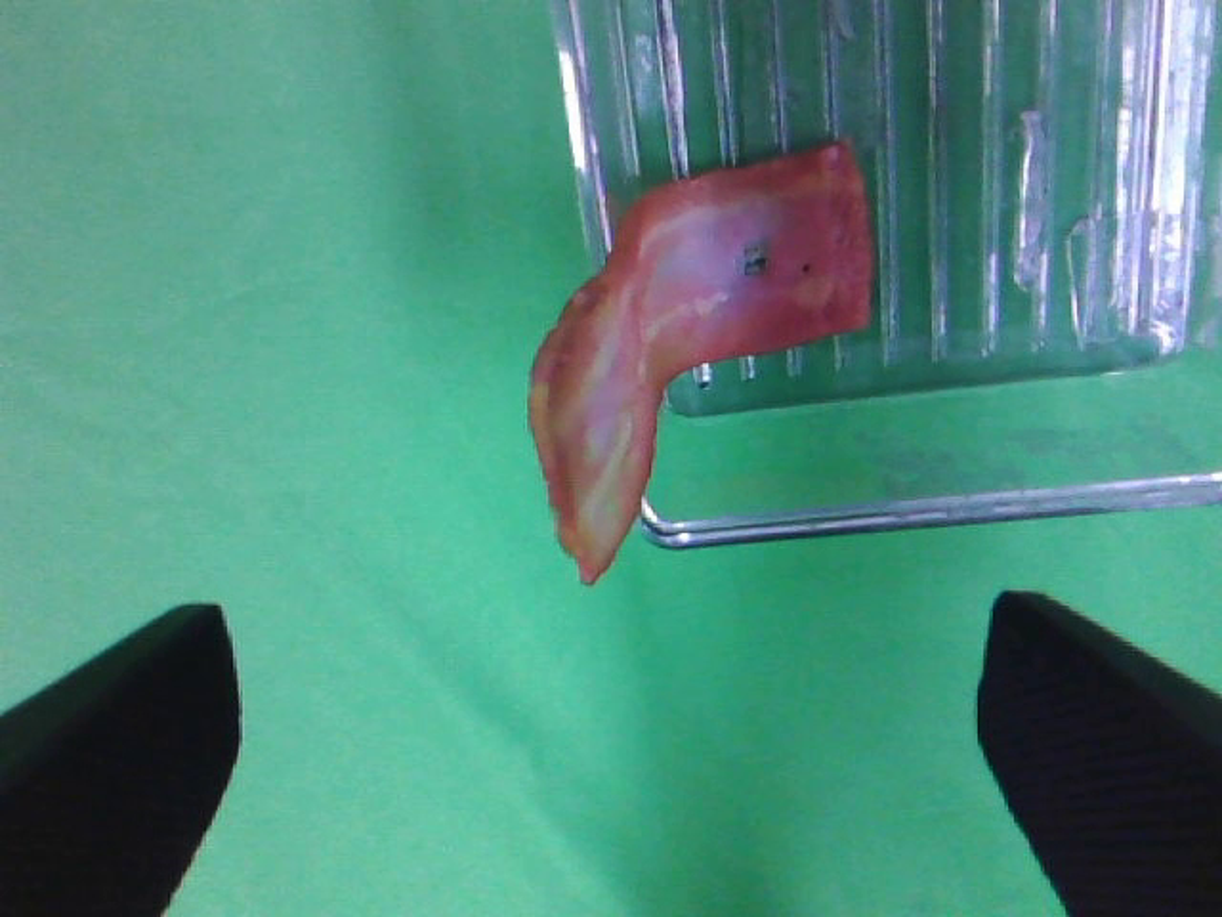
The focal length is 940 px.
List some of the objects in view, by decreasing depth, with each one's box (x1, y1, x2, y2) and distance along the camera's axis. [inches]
1. red meat slice: [529, 143, 873, 585]; 8.3 in
2. clear plastic tray: [552, 0, 1222, 546]; 8.0 in

